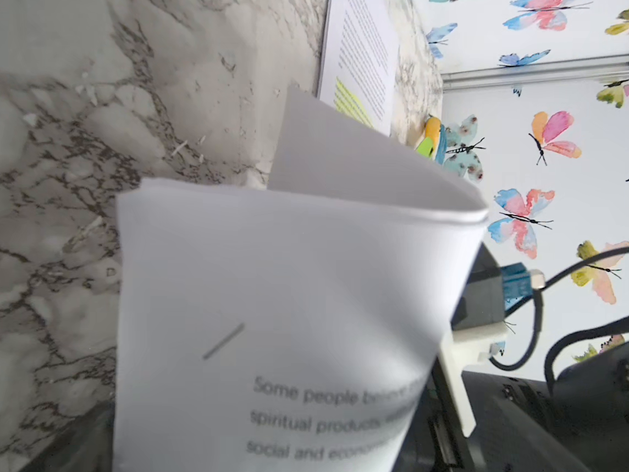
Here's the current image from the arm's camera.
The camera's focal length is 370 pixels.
Find the gripper displacement, left-right and up-down in the camera view, that aligns it with the page at pixel (358, 57). Use cm.
Answer:
right: 6.1; up: 5.0
How far does the TCP still need to travel forward to reach the level of the page at pixel (358, 57)? Use cm. Digits only.
Answer:
31.8
